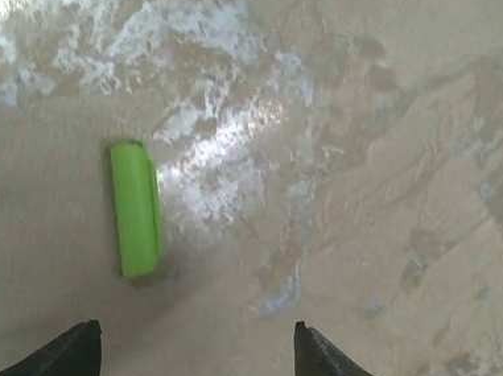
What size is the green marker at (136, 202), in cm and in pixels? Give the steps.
Physical size ≈ 4.2 cm
Edges: (130, 140), (144, 275)
Size in the image = √((144 − 130)² + (275 − 140)²) = 136 px
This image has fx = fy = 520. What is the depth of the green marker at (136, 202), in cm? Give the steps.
Distance from the camera = focal length × physical size ÷ size in the image = 520 × 4.2 ÷ 136 = 16.1 cm
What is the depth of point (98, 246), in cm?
16.8
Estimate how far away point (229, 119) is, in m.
0.17
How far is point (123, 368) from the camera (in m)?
0.18
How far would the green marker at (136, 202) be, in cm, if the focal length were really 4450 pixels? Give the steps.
Distance from the camera = focal length × physical size ÷ size in the image = 4450 × 4.2 ÷ 136 = 137.4 cm
